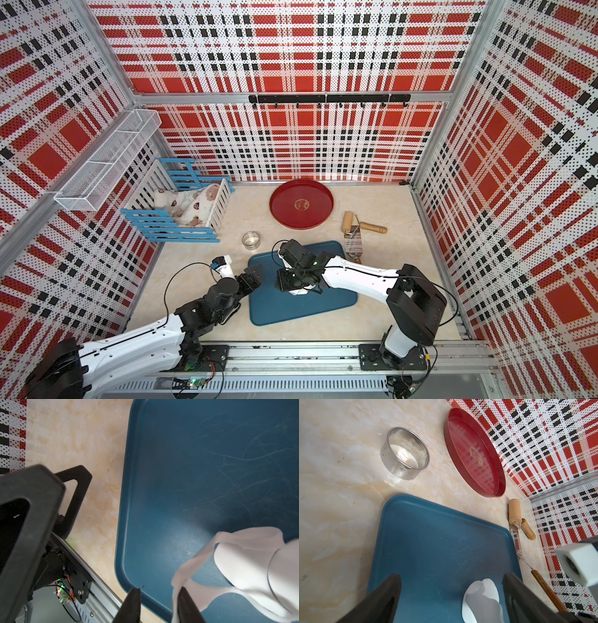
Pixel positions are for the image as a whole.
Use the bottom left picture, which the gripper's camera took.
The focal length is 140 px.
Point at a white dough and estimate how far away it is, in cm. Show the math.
Location: (246, 565)
Endpoints: (263, 527), (263, 614)
Span in the image = 614 − 527 = 87 px
True span ≈ 7.5 cm
Depth = focal length × true span / span in the image = 140 × 7.5 / 87 = 12.1 cm
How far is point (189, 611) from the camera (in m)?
0.073
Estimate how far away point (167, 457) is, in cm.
16.8
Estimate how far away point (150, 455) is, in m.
0.180
